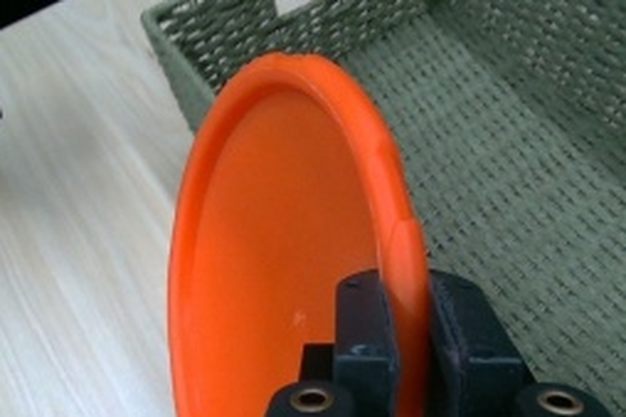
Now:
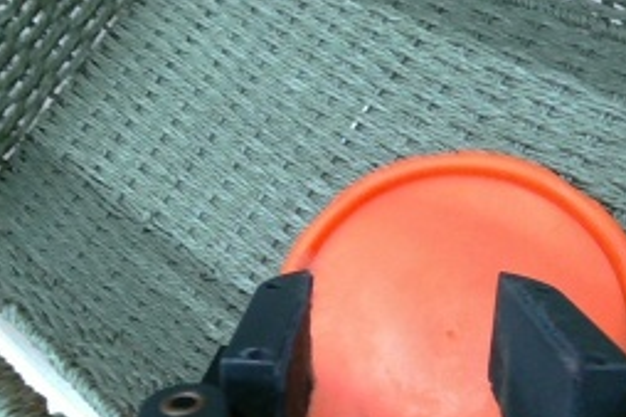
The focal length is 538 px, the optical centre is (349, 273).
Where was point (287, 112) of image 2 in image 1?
[466, 164]
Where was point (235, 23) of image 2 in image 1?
[442, 89]
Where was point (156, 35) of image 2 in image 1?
[379, 72]
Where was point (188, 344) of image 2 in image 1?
hidden
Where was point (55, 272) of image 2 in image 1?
hidden
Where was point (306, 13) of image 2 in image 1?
[496, 105]
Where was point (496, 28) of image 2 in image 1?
[622, 169]
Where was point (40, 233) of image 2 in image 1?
hidden
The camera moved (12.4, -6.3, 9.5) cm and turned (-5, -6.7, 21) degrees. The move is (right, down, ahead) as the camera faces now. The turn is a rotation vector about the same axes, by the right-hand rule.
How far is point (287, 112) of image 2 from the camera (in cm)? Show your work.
In image 1: (466, 164)
Lens distortion: small
Without the rotation = (466, 164) rotated by (5, 6.7, -21) degrees = (477, 62)
Parallax in x = 477 − 287 = 190 px
Pixels from centre = 477 − 349 = 128 px
Depth = (focal length × move right − pixels from centre × move ahead) / parallax = (538 × 12.4 − 128 × 9.5) / 190 = (6671.2 − 1216) / 190 = 5455.2 / 190 = 28.7 cm
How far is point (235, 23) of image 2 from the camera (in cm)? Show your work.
In image 1: (442, 89)
Lens distortion: small
Without the rotation = (442, 89) rotated by (5, 6.7, -21) degrees = (426, -3)
Parallax in x = 426 − 235 = 191 px
Pixels from centre = 426 − 349 = 77 px
Depth = (focal length × move right − pixels from centre × move ahead) / parallax = (538 × 12.4 − 77 × 9.5) / 191 = (6671.2 − 731.5) / 191 = 5939.7 / 191 = 31.1 cm
